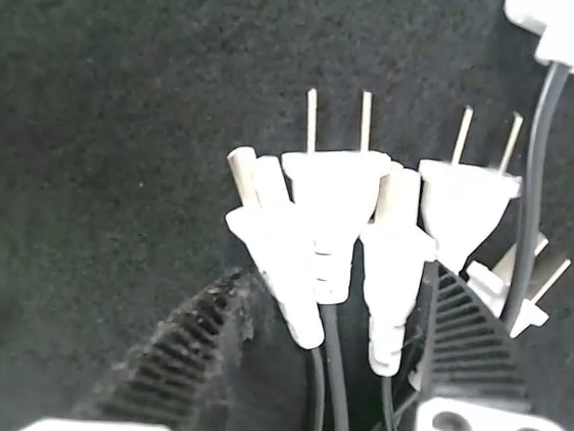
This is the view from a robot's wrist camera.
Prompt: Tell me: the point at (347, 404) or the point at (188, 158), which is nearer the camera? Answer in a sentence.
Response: Looking at the point at (347, 404) and the point at (188, 158), what sits nearer the lens is the point at (188, 158).

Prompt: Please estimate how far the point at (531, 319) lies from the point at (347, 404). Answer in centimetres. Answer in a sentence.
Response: The point at (531, 319) and the point at (347, 404) are 5.5 cm apart.

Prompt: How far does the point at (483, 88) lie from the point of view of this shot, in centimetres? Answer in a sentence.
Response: The z-distance from the camera to the point at (483, 88) is 11.5 cm.

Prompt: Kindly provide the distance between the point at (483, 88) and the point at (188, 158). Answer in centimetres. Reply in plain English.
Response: Straight-line distance, the point at (483, 88) to the point at (188, 158): 7.5 cm.

